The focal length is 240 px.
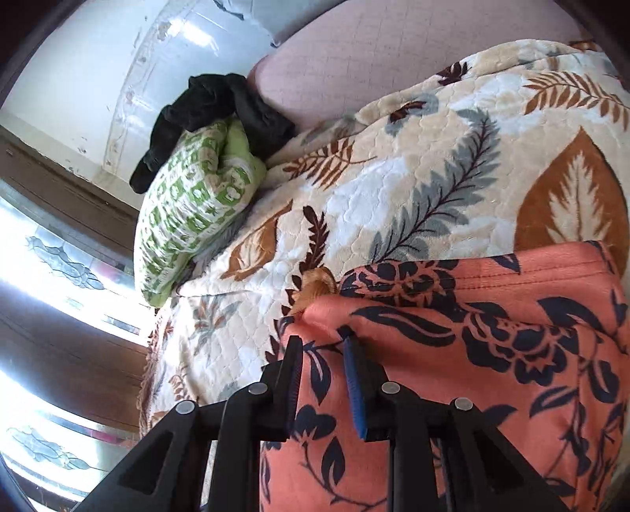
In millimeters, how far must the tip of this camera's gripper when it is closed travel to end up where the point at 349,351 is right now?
28

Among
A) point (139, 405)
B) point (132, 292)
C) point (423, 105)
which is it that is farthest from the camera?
point (132, 292)

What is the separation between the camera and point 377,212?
0.766 ft

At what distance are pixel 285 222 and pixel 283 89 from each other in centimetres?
24.5

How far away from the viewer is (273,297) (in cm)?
28.9

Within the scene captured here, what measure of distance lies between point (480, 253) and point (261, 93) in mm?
431

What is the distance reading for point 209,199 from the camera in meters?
0.356

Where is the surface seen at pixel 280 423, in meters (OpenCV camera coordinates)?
(-0.012, 0.046, 0.066)

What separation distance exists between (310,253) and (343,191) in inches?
3.24

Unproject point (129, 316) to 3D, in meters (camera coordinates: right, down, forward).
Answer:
(-0.862, 0.173, 0.840)

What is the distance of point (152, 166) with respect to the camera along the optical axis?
15.82 inches

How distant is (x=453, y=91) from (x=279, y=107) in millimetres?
279

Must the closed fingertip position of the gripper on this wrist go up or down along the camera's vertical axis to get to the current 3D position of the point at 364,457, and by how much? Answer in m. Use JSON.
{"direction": "down", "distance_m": 0.048}

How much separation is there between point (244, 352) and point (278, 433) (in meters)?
0.243

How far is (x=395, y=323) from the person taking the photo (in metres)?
0.114

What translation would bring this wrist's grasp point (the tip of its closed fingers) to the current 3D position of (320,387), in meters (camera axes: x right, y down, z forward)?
(0.000, 0.021, -0.010)

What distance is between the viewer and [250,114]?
358 mm

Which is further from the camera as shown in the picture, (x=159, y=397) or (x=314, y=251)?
(x=159, y=397)

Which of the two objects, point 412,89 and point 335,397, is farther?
point 412,89

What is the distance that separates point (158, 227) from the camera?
16.10 inches

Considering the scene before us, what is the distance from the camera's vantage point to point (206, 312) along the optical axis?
0.406 meters

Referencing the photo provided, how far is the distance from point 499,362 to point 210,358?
36.8 centimetres

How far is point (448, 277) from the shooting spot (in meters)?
0.127

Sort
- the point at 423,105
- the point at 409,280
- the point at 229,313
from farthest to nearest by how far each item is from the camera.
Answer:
1. the point at 229,313
2. the point at 423,105
3. the point at 409,280

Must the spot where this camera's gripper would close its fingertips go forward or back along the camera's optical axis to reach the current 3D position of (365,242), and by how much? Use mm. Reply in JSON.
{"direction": "forward", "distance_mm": 103}

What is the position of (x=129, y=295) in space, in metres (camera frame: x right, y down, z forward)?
(-0.873, 0.079, 0.860)

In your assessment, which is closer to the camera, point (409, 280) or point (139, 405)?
point (409, 280)
